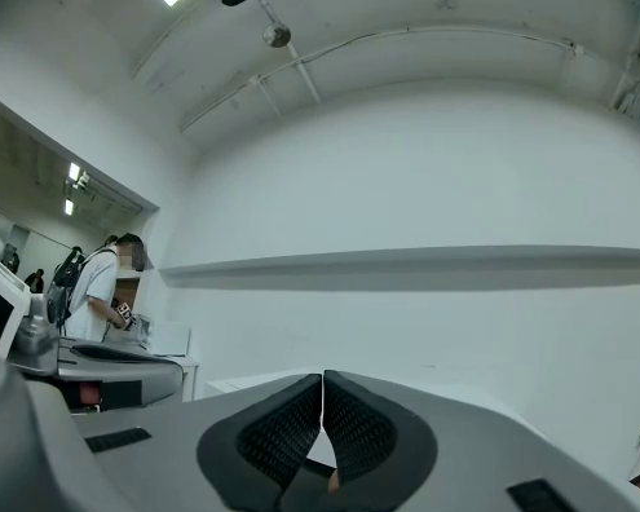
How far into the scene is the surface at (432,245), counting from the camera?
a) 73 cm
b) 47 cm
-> a
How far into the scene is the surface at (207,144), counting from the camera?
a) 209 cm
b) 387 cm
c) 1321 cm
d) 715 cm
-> a
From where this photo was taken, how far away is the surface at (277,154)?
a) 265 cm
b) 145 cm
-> b
